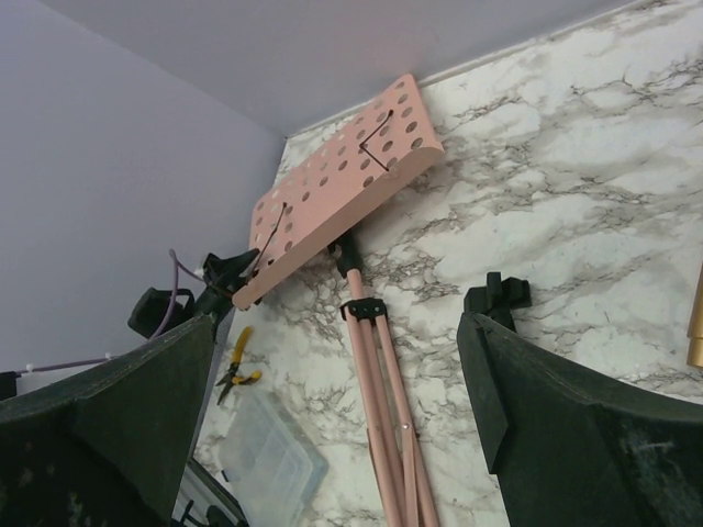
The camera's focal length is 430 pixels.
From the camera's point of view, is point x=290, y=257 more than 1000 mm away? no
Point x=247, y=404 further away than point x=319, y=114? no
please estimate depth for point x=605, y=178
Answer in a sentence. Looking through the camera, point x=605, y=178 is about 421 mm away.
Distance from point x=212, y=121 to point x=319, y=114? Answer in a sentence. Between point x=319, y=114 and point x=212, y=121, the distance is 234 mm.
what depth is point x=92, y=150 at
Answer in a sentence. Measured from the camera, point x=92, y=150 is 777 mm away.
